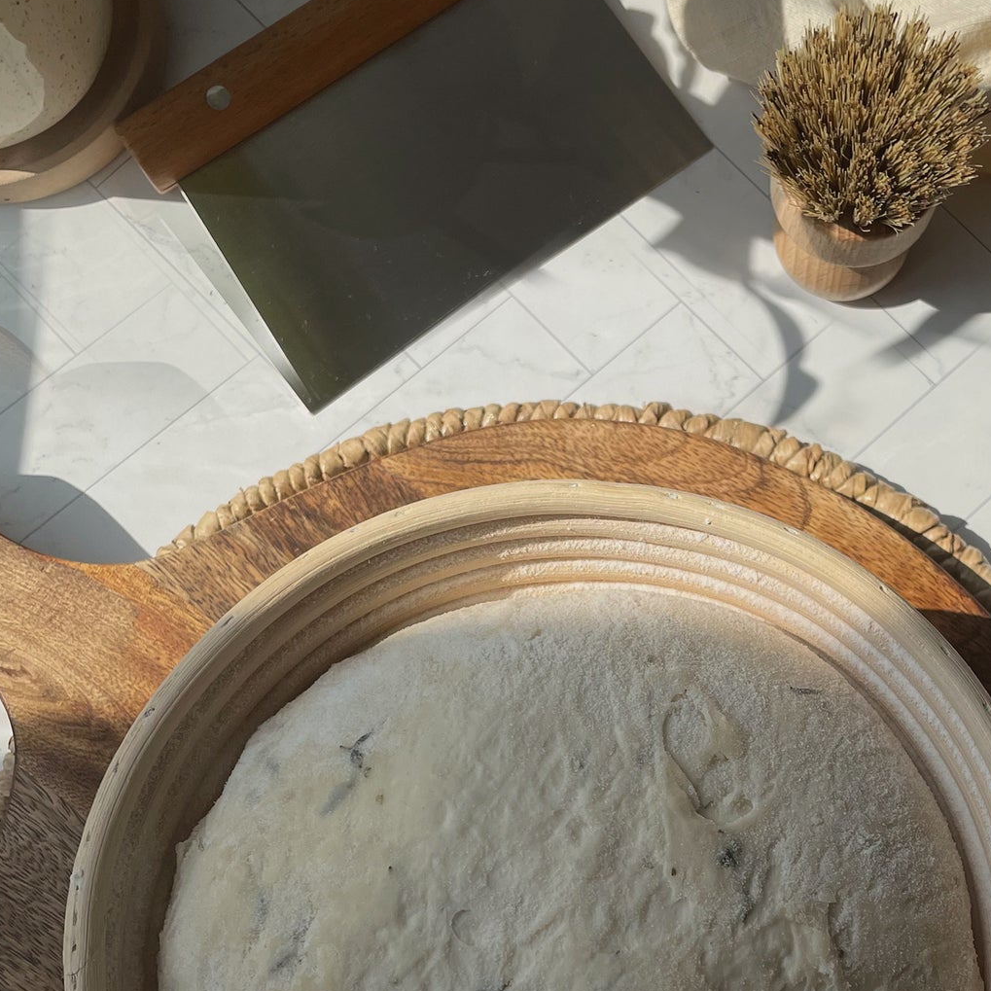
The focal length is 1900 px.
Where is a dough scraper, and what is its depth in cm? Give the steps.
Location: (413, 136)
Opposite edges: (207, 271), (607, 10)
Size in the image = sqrt((607 - 207)^2 + (271 - 10)^2) = 478 px
Physical size ≈ 14.6 cm
Distance = focal length * physical size / size in the image = 1900 * 14.6 / 478 = 58.0 cm
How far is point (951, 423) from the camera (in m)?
0.575
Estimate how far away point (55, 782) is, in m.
0.500
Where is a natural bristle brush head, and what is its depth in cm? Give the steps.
Location: (871, 120)
Opposite edges: (761, 145), (981, 94)
Size in the image = sqrt((981 - 761)^2 + (145 - 94)^2) = 226 px
Physical size ≈ 6.2 cm
Distance = focal length * physical size / size in the image = 1900 * 6.2 / 226 = 52.1 cm
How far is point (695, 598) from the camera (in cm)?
47.5
